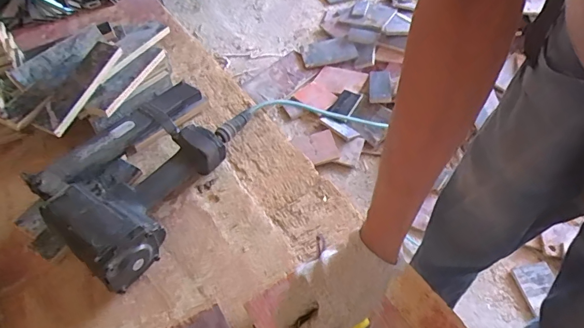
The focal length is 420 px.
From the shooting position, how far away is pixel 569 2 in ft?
1.394

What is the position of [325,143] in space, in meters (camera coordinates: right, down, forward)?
(0.123, -0.074, 1.505)

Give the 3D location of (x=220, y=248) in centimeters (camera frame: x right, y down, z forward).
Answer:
(-9.9, 11.8, 57.9)

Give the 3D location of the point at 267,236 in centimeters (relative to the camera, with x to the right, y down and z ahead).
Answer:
(-3.5, 10.4, 59.1)

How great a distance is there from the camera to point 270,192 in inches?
25.25

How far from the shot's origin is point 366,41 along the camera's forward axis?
189.8 cm

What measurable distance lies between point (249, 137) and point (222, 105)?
9.5 centimetres

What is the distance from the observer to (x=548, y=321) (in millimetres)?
624

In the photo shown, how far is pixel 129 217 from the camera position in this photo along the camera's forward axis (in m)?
0.526

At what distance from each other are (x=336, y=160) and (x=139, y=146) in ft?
2.935

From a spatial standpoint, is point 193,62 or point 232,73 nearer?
point 193,62

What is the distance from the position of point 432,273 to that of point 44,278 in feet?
2.043

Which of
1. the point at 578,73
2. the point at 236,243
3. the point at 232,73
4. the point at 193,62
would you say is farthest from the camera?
the point at 232,73

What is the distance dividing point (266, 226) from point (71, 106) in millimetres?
347

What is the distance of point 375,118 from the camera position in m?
1.571

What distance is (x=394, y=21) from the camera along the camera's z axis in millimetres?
1924

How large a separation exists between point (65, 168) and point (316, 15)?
1767 mm

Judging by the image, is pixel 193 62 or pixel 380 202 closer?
pixel 380 202

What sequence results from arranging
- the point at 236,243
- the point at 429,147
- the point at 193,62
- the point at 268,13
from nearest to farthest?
1. the point at 429,147
2. the point at 236,243
3. the point at 193,62
4. the point at 268,13

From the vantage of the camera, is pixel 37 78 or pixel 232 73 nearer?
pixel 37 78

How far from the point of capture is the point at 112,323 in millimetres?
514

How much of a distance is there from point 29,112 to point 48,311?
30.9 cm

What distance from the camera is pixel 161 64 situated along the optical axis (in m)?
0.729
